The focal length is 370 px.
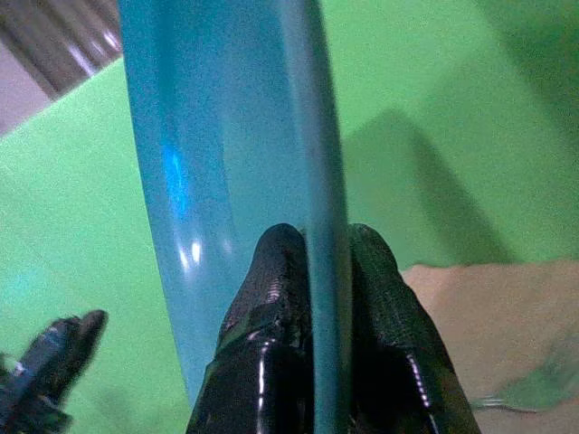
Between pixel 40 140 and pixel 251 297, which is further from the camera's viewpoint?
pixel 40 140

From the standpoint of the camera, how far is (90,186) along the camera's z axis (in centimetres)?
50.8

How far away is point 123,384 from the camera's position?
1.603 feet

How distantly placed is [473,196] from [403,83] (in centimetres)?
11.6

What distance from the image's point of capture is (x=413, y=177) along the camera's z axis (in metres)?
0.35

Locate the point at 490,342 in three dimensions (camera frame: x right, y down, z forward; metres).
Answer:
(0.170, 0.110, 0.309)

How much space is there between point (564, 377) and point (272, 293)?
0.911 feet

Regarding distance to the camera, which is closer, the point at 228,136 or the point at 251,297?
the point at 251,297

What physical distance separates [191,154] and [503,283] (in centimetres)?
31.8

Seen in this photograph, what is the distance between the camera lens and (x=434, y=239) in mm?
387

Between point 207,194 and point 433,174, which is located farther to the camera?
point 433,174

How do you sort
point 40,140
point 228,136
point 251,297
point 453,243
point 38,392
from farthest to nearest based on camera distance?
point 40,140, point 453,243, point 38,392, point 228,136, point 251,297

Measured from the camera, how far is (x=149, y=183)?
208 millimetres

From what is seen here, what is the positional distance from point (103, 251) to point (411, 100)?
0.44 m

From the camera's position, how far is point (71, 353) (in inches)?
10.22

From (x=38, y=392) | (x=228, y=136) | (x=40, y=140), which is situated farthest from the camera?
(x=40, y=140)

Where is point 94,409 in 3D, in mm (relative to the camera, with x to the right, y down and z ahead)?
(-256, 258, 477)

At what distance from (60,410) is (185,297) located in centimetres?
15.6

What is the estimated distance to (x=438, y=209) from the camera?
0.35m

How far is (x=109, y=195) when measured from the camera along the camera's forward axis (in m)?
0.51

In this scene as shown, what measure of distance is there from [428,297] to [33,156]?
54.1 cm

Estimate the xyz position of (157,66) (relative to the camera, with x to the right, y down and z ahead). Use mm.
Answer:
(-62, -68, 171)

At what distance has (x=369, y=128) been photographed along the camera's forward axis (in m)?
0.34
